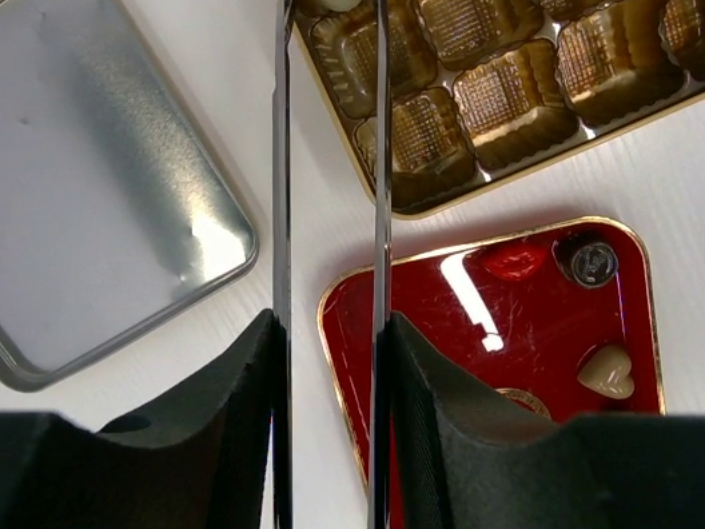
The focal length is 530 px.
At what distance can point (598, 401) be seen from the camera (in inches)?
11.74

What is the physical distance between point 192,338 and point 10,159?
14.1 cm

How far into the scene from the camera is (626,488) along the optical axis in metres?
0.032

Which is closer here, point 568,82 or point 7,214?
point 568,82

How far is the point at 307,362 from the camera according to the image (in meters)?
0.306

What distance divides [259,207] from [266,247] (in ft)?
0.074

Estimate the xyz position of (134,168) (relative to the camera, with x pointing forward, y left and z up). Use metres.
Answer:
(0.278, 0.117, 0.051)

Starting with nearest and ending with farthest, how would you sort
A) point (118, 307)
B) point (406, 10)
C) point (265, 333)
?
point (265, 333)
point (406, 10)
point (118, 307)

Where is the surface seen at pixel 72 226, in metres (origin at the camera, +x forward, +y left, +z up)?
(0.290, 0.157, 0.021)

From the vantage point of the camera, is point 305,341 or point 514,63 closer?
point 514,63

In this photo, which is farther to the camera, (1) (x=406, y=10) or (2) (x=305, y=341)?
(2) (x=305, y=341)

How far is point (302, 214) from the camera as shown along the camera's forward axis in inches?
11.07

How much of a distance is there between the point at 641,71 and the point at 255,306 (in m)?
0.225

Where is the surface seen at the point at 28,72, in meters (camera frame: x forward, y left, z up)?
(0.267, 0.169, 0.100)

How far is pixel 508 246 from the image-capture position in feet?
0.885

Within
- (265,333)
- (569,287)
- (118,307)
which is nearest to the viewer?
(265,333)

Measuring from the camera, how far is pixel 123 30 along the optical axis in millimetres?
257

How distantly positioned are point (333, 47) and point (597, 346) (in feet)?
0.689

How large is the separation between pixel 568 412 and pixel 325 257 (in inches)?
6.51

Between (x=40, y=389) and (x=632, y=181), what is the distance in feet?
1.180

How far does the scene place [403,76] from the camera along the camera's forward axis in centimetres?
25.0

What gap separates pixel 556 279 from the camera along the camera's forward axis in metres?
0.280

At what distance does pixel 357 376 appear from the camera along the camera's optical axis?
306 millimetres
